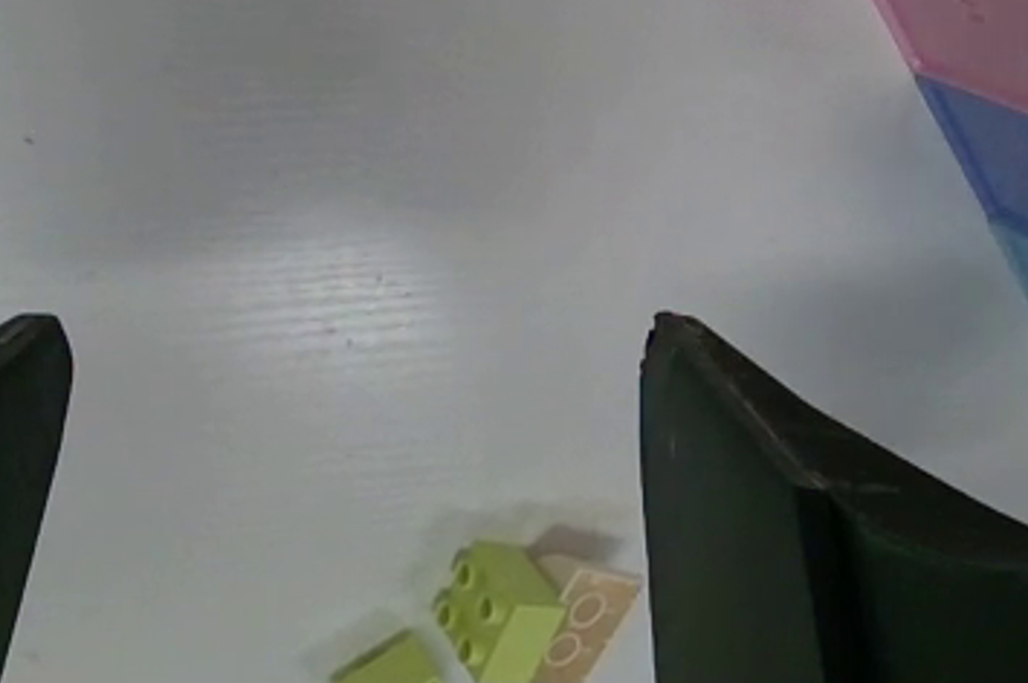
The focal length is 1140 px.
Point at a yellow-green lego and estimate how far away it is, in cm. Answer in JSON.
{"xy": [496, 609], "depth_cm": 33.9}
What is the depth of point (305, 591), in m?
0.35
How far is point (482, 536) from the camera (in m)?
0.36
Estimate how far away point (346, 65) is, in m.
0.28
